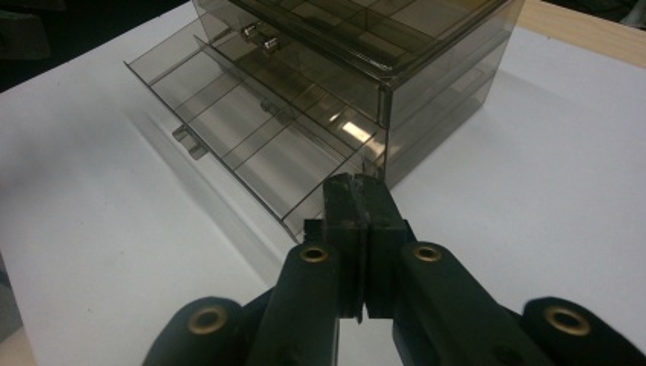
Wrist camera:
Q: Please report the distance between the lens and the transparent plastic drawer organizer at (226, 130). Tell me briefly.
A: Its depth is about 30 cm.
